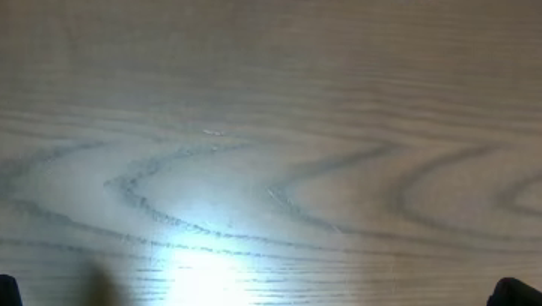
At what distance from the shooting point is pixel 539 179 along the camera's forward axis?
0.420 metres

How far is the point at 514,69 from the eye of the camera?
0.394 meters

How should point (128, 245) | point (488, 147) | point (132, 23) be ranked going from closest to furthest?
point (132, 23)
point (128, 245)
point (488, 147)

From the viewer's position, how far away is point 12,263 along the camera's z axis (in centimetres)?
35.3

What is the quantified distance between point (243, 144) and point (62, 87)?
13.5 centimetres

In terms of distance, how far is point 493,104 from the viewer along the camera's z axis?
397mm

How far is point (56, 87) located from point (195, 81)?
0.097 metres

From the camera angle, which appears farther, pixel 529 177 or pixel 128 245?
pixel 529 177

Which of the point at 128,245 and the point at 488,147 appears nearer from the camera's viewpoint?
the point at 128,245

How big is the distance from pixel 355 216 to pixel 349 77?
0.112 meters

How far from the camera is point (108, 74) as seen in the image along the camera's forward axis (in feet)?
1.104

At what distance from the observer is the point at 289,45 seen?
1.168 ft

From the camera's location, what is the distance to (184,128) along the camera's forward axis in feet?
1.165

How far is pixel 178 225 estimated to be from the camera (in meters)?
0.370

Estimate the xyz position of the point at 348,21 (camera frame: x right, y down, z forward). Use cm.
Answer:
(5.7, -9.8, 36.0)

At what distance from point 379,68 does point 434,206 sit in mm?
125

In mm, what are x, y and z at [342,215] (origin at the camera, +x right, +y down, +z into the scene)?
(56, 49, 393)

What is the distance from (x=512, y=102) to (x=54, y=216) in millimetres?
369

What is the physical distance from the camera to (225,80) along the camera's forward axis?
0.353 meters

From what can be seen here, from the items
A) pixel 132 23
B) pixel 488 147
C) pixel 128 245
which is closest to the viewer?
pixel 132 23

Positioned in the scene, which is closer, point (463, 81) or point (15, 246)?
point (15, 246)

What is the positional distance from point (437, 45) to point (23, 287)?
0.364 metres

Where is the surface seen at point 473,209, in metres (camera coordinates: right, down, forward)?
(0.169, 0.047, 0.415)
